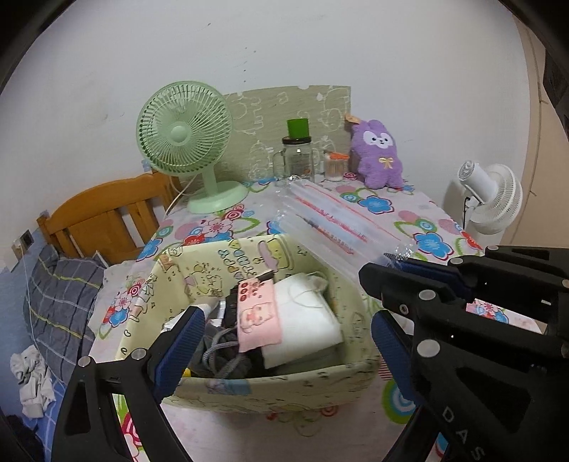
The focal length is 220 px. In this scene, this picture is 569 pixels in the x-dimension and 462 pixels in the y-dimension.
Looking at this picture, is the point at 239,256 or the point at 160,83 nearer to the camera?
the point at 239,256

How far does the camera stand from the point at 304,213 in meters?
0.153

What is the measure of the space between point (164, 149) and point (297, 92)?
395 mm

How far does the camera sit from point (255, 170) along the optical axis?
0.643 m

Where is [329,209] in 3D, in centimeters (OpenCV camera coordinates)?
(2.9, -2.7, 14.7)

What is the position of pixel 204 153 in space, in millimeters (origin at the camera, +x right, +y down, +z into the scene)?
(-171, -196, 401)

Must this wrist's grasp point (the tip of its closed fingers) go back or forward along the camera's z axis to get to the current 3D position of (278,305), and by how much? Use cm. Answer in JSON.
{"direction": "forward", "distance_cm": 6.5}

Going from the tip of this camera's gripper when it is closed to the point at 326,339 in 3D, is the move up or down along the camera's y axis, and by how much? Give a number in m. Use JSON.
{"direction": "down", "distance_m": 0.040}

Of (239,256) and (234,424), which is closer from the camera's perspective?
(234,424)

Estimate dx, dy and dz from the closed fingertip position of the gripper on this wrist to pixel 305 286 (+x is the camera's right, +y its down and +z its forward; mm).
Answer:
(19, 3, 80)

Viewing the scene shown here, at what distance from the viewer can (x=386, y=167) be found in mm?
508

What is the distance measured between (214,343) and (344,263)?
4.68 inches

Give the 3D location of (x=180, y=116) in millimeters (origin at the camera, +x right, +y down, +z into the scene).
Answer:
(-206, -256, 331)

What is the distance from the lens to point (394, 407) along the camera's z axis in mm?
152

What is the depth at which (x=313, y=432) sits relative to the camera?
0.147 meters

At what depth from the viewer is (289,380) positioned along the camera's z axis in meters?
0.108

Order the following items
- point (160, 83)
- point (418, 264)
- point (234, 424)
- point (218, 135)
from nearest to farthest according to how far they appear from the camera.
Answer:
1. point (418, 264)
2. point (234, 424)
3. point (218, 135)
4. point (160, 83)

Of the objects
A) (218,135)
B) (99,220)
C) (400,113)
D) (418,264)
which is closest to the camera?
(418,264)

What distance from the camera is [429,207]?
0.447m

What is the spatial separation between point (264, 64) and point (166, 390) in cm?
68.5

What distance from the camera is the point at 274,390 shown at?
4.40 inches

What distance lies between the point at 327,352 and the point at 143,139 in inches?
19.81

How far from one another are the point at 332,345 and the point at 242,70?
665 mm

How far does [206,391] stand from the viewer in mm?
106

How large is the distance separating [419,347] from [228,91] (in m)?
0.675

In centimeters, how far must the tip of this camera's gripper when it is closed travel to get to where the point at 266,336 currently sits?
6.1
